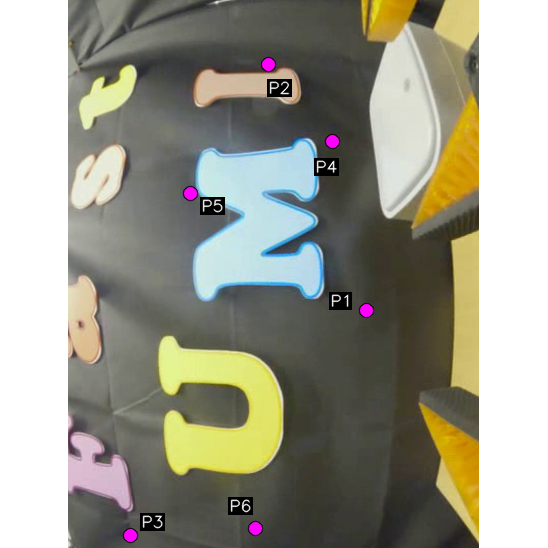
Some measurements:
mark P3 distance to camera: 67 centimetres
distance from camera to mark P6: 65 centimetres
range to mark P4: 78 centimetres
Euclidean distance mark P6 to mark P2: 131 centimetres
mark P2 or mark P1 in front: Mark P1
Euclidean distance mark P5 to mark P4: 43 centimetres
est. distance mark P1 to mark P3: 105 centimetres
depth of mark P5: 79 centimetres
